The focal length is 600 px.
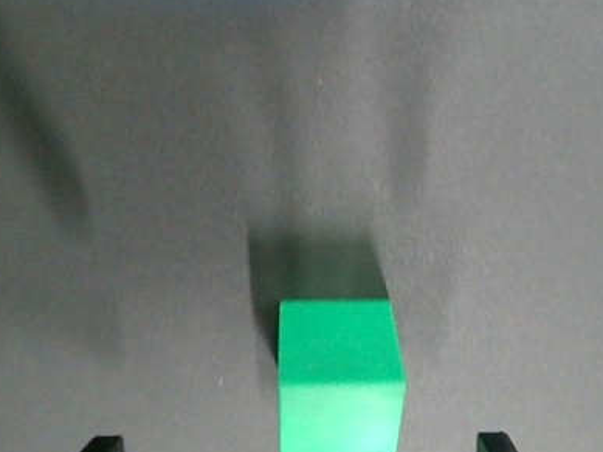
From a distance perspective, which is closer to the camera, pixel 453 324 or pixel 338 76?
pixel 338 76

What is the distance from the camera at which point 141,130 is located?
0.150 meters

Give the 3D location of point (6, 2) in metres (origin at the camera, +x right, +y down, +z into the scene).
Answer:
(-0.063, -0.048, 0.134)

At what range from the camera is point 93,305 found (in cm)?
18.0

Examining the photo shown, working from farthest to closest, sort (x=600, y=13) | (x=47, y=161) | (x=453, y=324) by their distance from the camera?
(x=453, y=324) → (x=47, y=161) → (x=600, y=13)

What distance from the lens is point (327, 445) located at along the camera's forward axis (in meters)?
0.170

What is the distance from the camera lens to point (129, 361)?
0.636ft

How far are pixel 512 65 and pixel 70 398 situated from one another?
0.559 feet

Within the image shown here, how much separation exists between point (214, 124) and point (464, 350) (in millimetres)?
109

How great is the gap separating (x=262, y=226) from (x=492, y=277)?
7.0cm

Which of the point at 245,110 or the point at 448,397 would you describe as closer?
the point at 245,110

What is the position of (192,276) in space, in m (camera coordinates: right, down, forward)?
(-0.031, 0.015, 0.175)

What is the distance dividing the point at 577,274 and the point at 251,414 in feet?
0.386

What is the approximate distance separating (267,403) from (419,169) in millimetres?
100

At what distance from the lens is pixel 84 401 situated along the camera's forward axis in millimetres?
204

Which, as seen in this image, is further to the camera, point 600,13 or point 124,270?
point 124,270

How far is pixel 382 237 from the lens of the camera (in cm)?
16.9

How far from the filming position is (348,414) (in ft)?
0.539

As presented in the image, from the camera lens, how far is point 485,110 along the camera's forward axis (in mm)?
147

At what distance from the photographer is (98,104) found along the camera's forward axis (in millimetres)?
146

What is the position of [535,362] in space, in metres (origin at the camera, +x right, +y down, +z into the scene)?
(0.079, 0.047, 0.197)

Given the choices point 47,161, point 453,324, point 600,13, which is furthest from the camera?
point 453,324

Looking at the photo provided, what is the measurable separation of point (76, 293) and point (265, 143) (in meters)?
0.074
